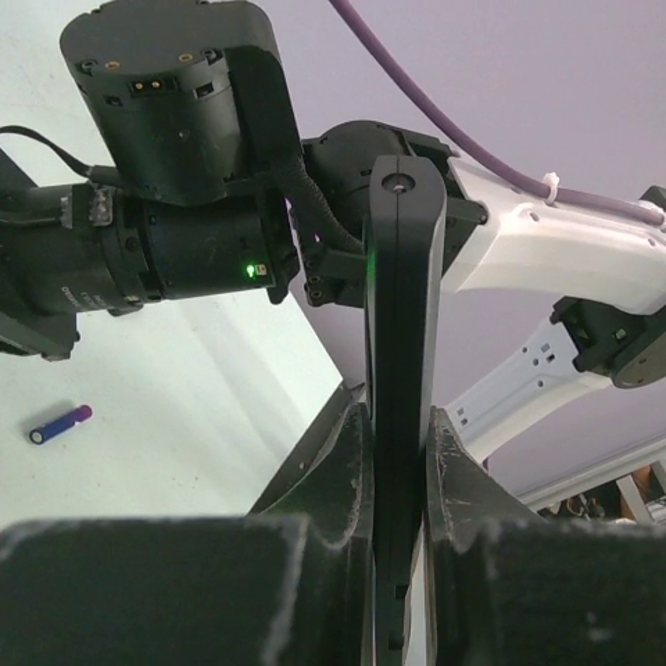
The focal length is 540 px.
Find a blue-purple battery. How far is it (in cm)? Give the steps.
Position in the image: (79, 415)
Opposite edges: (31, 439), (92, 409)
Size in the image = sqrt((92 - 31)^2 + (439 - 409)^2) = 68 px
Physical size ≈ 4.1 cm
Depth = focal length * physical size / size in the image = 540 * 4.1 / 68 = 32.6 cm
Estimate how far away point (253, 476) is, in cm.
50.7
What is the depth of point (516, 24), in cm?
69.6
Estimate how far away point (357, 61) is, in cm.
75.3
